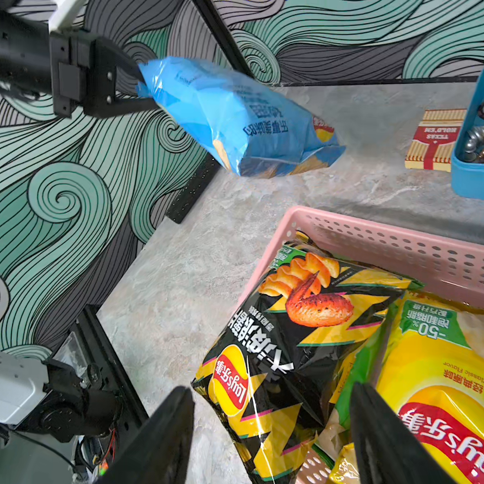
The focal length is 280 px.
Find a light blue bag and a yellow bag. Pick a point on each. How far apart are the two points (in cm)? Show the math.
Light blue bag: at (263, 137), depth ≈ 22.5 cm
Yellow bag: at (475, 376), depth ≈ 22.2 cm
Difference across the image ≈ 24.9 cm
Depth difference = 22.5 - 22.2 = 0.3 cm
Distance = sqrt(difference across the image^2 + depth difference^2) = sqrt(24.9^2 + 0.3^2) = 24.9 cm
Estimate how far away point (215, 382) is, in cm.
27.6
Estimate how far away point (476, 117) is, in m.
0.382
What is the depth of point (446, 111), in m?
0.412
